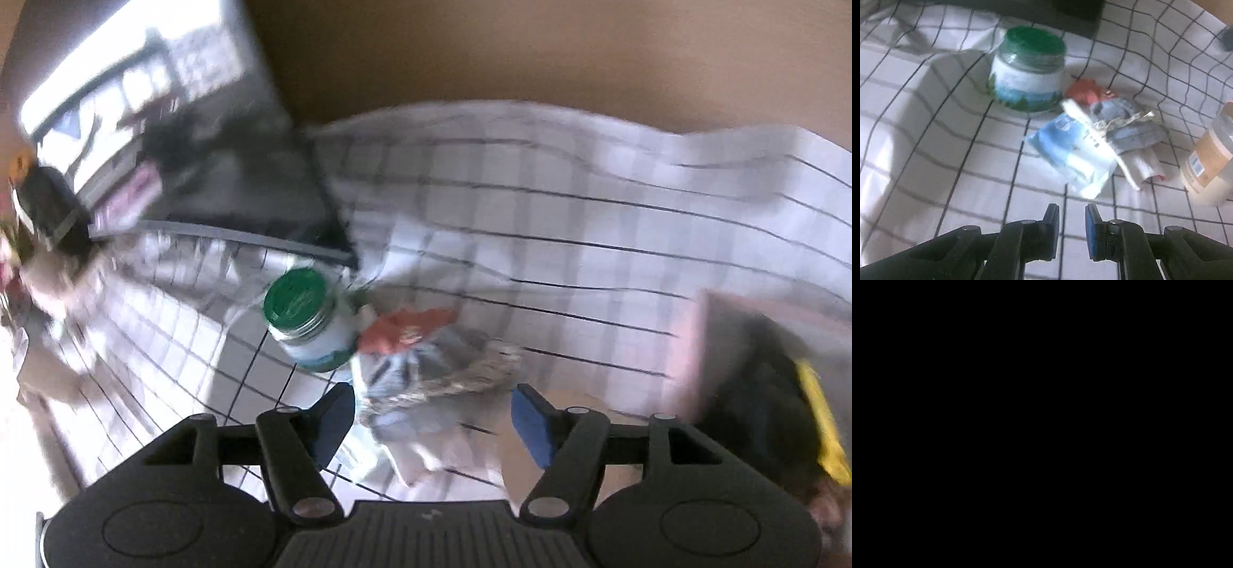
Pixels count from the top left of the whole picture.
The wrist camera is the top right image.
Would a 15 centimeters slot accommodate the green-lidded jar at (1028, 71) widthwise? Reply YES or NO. YES
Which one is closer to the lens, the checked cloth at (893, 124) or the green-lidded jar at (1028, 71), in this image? The checked cloth
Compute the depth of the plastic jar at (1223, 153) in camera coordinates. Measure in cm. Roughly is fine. 24 centimeters
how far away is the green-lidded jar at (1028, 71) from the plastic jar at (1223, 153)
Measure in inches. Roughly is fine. 8 inches
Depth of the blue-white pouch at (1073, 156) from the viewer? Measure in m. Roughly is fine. 0.25 meters
